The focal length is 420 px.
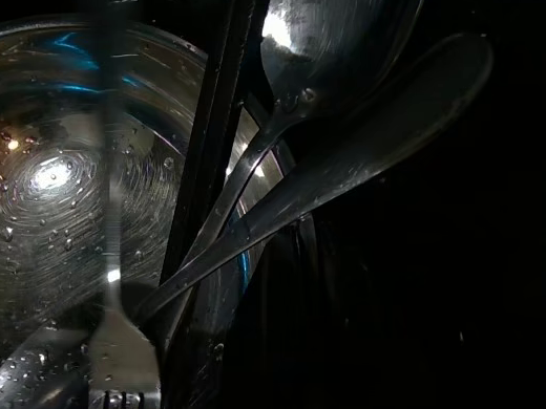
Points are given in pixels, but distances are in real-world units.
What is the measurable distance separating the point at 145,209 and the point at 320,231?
9.3 centimetres

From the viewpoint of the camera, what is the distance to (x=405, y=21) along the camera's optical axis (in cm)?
8.8

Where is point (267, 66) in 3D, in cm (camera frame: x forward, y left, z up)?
(10.2, 0.2, 3.4)

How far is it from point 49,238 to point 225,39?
10.9 cm

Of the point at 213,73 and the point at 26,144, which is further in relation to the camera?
the point at 26,144

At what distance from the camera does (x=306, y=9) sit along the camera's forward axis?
9.6 centimetres

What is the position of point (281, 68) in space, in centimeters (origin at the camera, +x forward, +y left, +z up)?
(10.2, -0.2, 3.3)

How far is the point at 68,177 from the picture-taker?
6.38 inches

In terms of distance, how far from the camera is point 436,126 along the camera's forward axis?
2.98 inches

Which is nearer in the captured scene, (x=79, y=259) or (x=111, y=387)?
(x=111, y=387)

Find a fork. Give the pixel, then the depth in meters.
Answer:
[120, 375], 0.102 meters

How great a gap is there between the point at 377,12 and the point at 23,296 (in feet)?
0.505

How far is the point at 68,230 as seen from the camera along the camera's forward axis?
0.159 meters

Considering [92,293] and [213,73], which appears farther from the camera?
[92,293]

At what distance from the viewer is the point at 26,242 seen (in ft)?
0.521

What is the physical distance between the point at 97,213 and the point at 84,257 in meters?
0.017

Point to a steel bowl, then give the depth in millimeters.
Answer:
(32, 198), 161 millimeters

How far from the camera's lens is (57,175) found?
16.2 centimetres

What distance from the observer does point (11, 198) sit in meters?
0.160
